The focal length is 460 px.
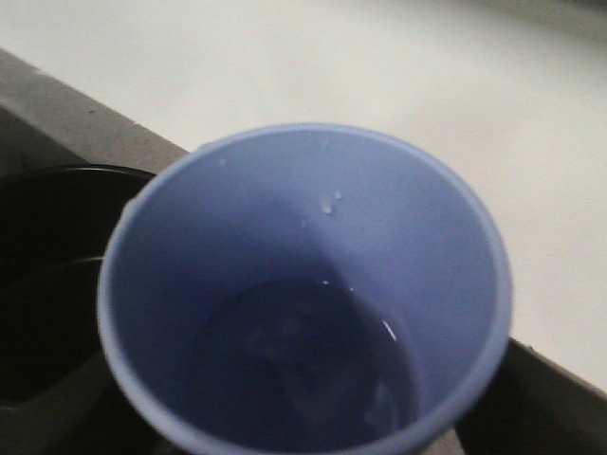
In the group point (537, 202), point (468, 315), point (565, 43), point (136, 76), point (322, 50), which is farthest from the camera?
point (136, 76)

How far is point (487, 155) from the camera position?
388 millimetres

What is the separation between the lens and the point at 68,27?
606 mm

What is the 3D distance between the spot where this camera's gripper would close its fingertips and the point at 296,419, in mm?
29

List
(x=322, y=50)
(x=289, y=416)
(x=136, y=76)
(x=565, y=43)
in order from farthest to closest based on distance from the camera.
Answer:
(x=136, y=76)
(x=322, y=50)
(x=565, y=43)
(x=289, y=416)

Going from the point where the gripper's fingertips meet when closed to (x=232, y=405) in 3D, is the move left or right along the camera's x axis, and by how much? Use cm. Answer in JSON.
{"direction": "left", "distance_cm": 2.1}

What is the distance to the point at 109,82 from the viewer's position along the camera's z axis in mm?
616

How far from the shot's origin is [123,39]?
560mm

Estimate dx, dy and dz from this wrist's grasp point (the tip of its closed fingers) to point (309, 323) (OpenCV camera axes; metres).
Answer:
(0.000, 0.003, 0.034)

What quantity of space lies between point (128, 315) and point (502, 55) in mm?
340

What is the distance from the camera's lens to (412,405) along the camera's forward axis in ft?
0.42

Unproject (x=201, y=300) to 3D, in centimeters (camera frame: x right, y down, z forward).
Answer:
(-3.0, 2.3, 13.1)

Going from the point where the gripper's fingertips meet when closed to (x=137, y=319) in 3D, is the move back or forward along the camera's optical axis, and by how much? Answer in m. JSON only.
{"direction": "back", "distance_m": 0.020}

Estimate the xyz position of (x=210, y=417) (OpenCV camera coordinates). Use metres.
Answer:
(-0.025, 0.052, 0.121)

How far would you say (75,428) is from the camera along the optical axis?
2.70 inches

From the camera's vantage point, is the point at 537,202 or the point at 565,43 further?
the point at 537,202

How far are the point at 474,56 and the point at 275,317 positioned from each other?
29.4cm

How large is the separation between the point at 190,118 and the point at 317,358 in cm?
47.4

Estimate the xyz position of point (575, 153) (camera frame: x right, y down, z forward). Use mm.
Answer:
(200, -48, 350)

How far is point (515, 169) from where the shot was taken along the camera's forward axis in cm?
38.0

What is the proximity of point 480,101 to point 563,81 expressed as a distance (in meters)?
0.06

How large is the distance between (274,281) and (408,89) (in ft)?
0.96

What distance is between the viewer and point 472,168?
0.40m

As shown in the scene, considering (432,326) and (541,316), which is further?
(541,316)

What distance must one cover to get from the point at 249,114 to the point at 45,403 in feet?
1.50

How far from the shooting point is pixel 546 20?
12.63 inches

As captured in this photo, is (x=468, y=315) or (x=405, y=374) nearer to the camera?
(x=468, y=315)
